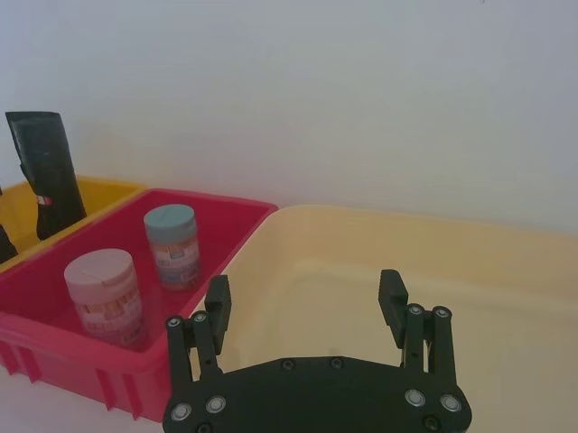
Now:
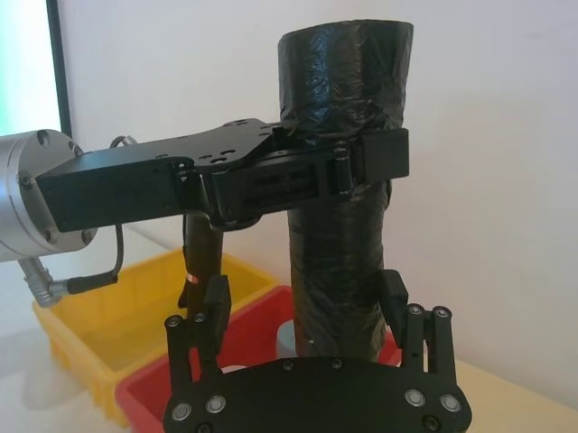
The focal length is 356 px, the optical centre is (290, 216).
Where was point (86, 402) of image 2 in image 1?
out of view
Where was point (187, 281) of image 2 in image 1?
[39, 205]
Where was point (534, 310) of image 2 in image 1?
[370, 143]
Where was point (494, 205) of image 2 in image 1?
[321, 50]
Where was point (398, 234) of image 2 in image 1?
[248, 106]
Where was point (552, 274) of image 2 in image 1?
[377, 104]
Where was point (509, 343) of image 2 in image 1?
[359, 180]
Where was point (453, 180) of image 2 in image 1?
[282, 34]
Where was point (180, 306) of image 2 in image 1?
[38, 237]
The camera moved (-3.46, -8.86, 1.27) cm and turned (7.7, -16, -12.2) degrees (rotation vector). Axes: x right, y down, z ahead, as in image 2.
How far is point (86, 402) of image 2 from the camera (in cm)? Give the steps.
Same point in image 1: out of view, so can't triangulate
Depth by eye ≈ 35.7 cm
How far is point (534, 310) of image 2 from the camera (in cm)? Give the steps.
Same point in image 1: (370, 143)
Lens distortion: small
Without the rotation = (370, 143) rotated by (-7.7, 16, 12.2) degrees = (492, 218)
Parallax in y = 218 - 310 = -92 px
Pixels from centre = 218 - 216 = 2 px
Depth = (focal length * move down - pixels from centre * move ahead) / parallax = (356 * (-8.86) - 2 * 1.27) / (-92) = (-3154.16 - 2.54) / (-92) = -3156.7 / (-92) = 34.3 cm
